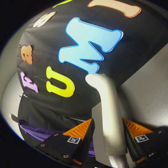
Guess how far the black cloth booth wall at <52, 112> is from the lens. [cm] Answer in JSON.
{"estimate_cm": 102.5}
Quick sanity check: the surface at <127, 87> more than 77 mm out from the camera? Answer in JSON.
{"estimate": true}
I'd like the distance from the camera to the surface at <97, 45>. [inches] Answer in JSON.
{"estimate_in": 13.6}
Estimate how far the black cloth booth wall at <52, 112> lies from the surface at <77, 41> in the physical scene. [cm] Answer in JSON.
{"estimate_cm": 108.5}
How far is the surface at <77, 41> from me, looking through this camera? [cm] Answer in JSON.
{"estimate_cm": 36.0}
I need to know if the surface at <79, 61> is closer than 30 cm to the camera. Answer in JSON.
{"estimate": false}
